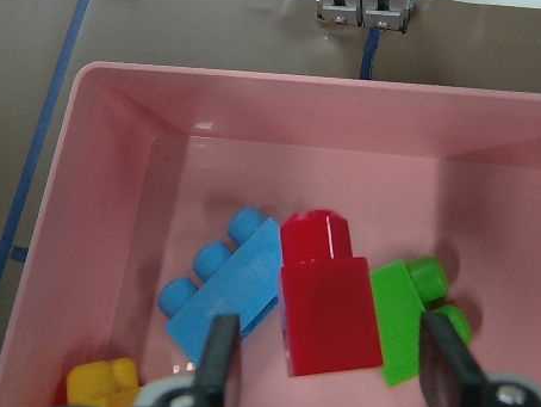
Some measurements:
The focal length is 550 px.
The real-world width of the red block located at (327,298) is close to 3 cm.
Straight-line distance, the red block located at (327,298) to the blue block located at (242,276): 17 cm.
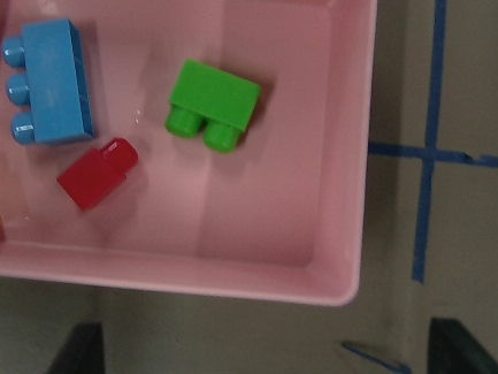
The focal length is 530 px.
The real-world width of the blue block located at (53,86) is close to 6 cm.
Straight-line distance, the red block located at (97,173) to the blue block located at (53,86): 7 cm.
